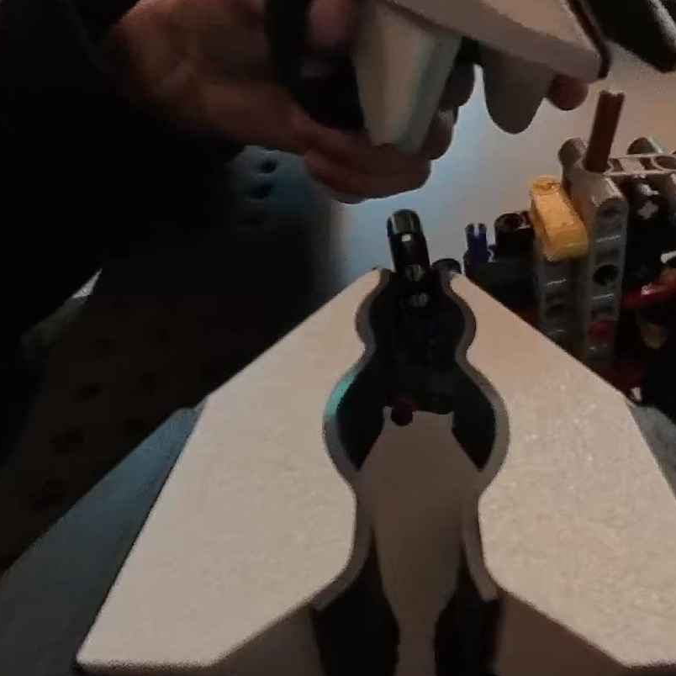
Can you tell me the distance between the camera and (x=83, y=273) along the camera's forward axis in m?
0.339

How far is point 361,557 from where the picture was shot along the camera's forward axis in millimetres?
74

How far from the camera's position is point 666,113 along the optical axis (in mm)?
340

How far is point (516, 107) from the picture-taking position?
199 mm

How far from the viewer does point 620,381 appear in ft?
0.483

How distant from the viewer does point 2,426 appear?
335 mm

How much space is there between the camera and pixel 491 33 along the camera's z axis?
5.46 inches

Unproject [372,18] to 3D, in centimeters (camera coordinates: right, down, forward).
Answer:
(1.0, -8.1, 17.3)

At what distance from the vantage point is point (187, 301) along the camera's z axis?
0.273m

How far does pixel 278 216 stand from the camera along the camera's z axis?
300 mm
